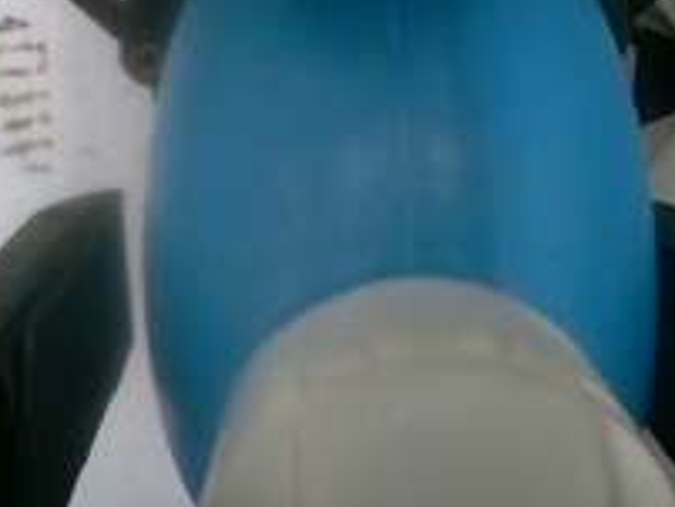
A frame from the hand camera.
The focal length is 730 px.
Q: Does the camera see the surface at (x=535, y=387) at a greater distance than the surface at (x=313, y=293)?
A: no
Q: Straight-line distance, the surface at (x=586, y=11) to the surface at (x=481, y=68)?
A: 0.6 inches
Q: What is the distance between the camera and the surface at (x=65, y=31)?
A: 12.5 inches
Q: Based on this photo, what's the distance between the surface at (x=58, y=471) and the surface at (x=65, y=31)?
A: 11.1 inches
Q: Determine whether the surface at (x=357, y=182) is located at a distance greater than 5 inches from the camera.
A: no
